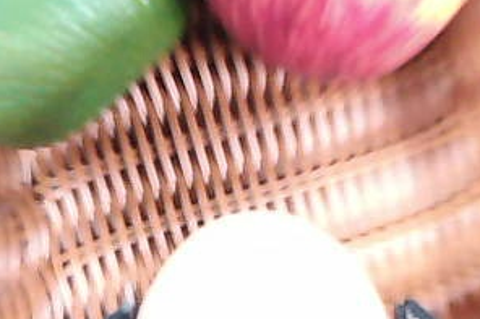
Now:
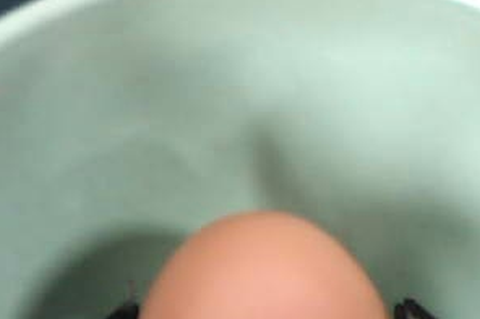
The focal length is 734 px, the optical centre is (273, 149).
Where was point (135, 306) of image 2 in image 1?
on the gripper
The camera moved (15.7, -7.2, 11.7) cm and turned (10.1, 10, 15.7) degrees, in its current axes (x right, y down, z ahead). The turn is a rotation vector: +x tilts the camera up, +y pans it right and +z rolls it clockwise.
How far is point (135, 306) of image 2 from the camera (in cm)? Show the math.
Match in image 1: it moves with the camera, so can't triangulate
Estimated depth: about 12.6 cm
